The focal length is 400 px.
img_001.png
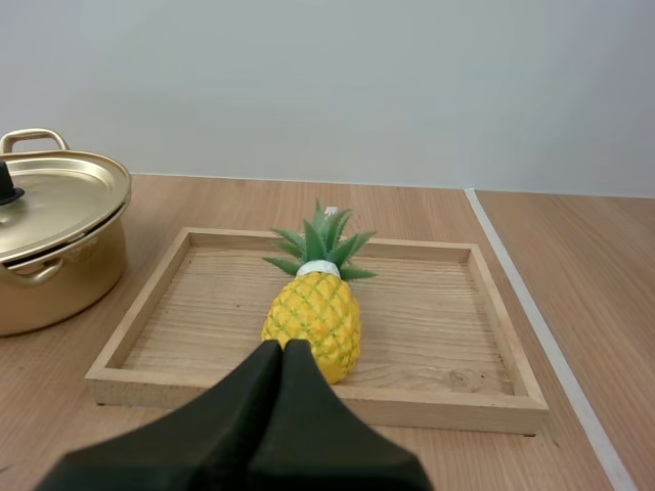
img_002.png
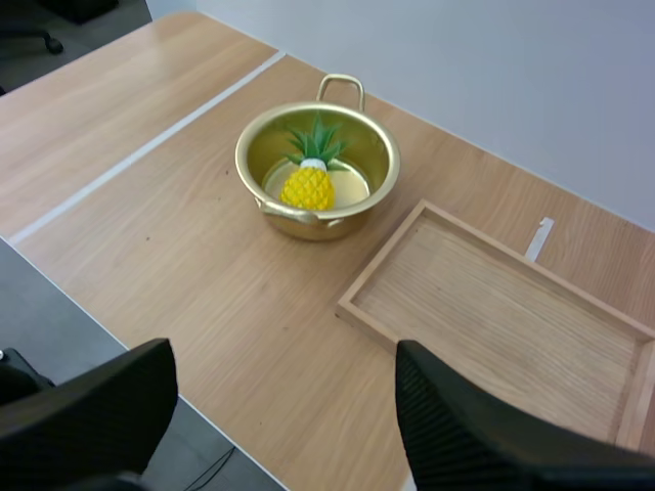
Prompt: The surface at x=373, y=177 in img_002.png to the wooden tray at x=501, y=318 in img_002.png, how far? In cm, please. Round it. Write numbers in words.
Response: twenty centimetres

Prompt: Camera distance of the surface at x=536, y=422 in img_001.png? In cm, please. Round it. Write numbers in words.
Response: twenty-two centimetres

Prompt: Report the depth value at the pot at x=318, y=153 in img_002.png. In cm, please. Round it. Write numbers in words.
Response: forty-three centimetres

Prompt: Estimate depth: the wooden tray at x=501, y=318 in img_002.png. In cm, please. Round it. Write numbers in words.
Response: thirty-eight centimetres

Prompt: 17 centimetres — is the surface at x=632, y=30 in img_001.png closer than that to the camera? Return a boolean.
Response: false

